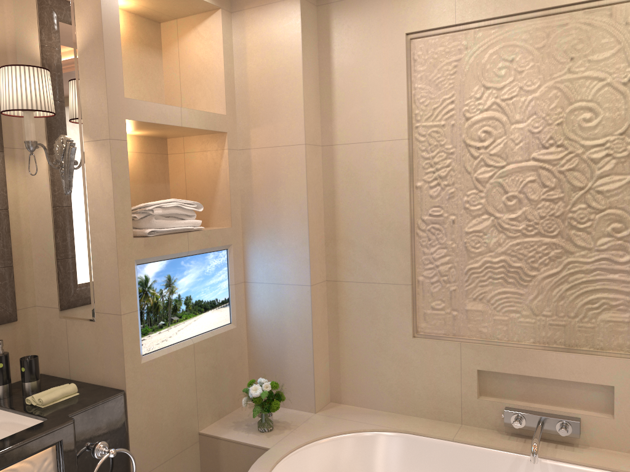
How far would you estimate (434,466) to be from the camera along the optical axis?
2229mm

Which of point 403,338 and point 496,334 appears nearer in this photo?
point 496,334

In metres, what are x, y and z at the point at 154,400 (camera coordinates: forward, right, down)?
(2.15, -0.63, 0.65)

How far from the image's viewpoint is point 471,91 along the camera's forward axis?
224 cm

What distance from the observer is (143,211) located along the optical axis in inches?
83.9

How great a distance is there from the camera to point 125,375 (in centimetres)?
202

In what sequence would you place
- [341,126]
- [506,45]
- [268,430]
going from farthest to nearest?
[341,126]
[268,430]
[506,45]

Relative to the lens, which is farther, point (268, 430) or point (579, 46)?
point (268, 430)

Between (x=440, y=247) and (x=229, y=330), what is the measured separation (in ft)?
3.42

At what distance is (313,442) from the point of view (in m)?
2.27

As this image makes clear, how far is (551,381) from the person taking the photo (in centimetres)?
220

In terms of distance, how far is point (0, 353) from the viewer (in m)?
1.98

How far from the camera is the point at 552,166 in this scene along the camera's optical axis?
83.6 inches

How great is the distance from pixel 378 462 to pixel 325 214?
1.12 m

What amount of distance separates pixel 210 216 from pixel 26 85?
100cm

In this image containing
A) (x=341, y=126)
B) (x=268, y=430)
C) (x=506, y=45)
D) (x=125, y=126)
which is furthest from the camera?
(x=341, y=126)

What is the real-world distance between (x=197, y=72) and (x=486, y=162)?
1400 mm

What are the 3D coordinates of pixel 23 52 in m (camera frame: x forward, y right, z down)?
(2.14, -1.14, -0.72)

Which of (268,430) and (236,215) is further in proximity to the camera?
(236,215)

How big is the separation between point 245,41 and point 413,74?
799mm

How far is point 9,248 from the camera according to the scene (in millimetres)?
2101

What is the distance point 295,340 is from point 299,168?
80 cm

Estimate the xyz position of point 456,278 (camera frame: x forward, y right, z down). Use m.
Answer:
(2.34, 0.61, 0.18)
